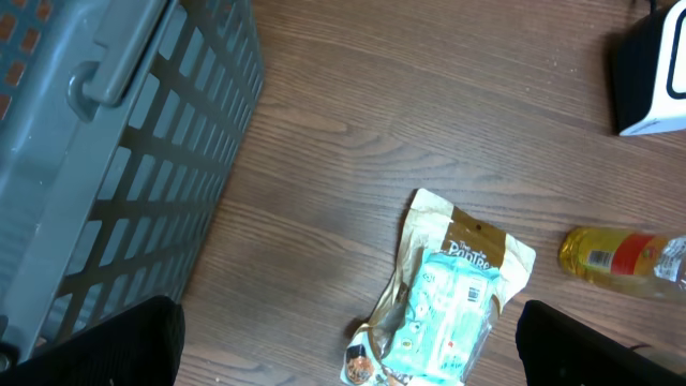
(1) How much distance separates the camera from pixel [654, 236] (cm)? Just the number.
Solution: 30.8
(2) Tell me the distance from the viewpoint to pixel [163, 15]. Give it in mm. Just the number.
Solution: 142
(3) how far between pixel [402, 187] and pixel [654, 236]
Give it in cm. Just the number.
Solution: 23.4
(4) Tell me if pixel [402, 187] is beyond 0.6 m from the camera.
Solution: No.
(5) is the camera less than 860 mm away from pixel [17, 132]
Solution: Yes.
